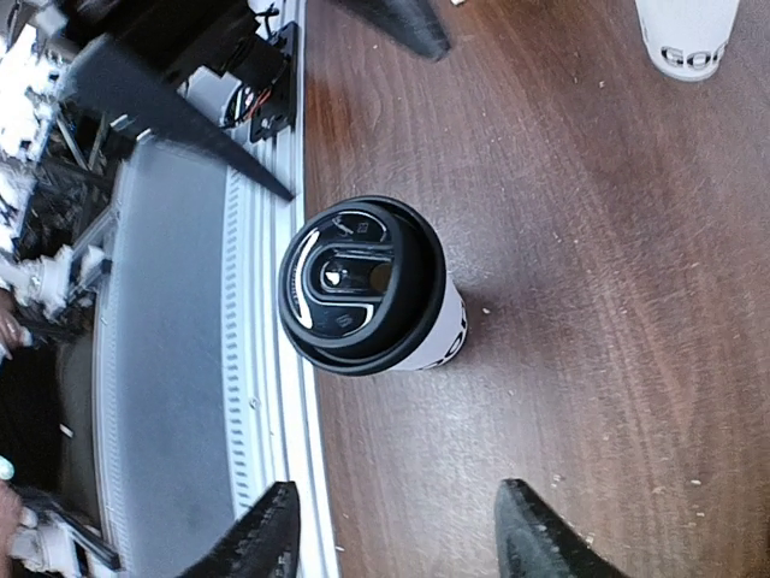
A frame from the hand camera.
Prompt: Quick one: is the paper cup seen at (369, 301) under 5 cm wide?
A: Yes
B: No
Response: B

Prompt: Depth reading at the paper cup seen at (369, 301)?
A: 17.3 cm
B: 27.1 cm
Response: A

